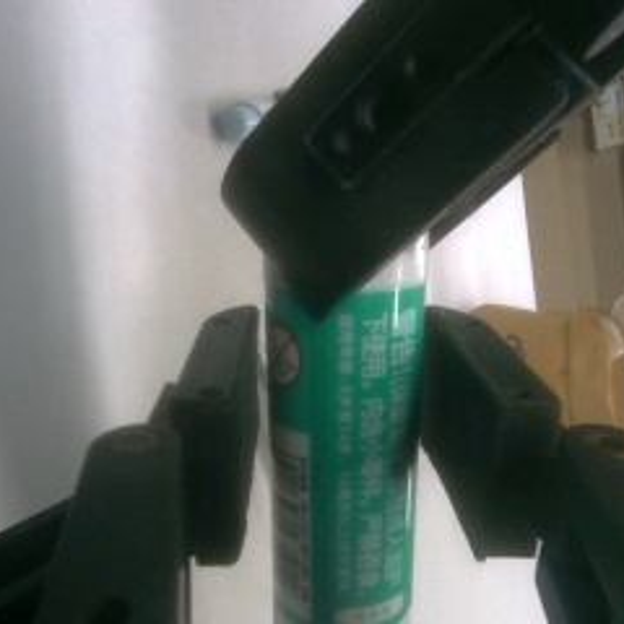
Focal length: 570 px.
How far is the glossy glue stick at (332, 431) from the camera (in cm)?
8.2
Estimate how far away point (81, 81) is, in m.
0.134
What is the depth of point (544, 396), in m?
0.069
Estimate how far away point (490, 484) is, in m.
0.071
